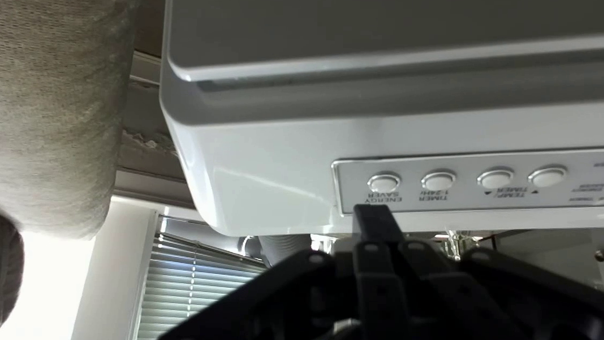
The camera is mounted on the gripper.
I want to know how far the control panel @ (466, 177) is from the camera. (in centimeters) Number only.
18.9
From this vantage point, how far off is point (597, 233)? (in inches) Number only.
48.6
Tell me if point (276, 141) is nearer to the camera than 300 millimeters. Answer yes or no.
yes
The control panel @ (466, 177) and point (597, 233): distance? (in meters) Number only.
1.362
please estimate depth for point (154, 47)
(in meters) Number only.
1.264
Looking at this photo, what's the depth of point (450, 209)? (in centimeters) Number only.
21.1
